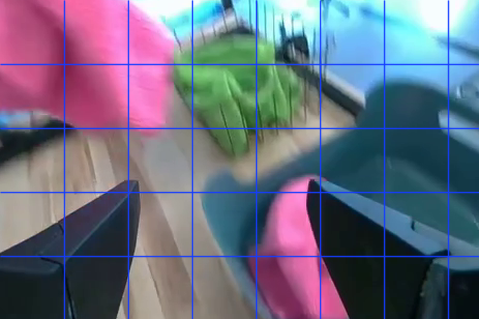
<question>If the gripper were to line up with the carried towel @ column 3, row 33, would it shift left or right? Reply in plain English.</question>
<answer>I'm going with left.</answer>
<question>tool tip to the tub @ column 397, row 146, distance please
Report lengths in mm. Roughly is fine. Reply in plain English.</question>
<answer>Around 387 mm to the tub @ column 397, row 146.</answer>
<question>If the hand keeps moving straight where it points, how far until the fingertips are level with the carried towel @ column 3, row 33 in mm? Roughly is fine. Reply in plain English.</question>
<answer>Approx. 52 mm.</answer>
